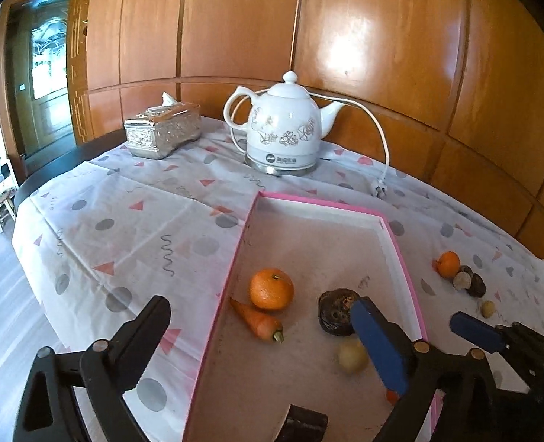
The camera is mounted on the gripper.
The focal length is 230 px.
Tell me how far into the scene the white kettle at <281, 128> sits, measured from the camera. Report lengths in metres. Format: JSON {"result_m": 0.375}
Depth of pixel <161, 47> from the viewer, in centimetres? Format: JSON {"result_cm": 52.7}
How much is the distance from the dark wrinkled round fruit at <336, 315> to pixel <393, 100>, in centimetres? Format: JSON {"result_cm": 47.3}
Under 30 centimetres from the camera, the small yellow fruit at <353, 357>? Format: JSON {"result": true}
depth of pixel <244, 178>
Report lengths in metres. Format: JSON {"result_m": 0.379}
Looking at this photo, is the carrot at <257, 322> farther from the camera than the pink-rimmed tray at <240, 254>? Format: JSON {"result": false}
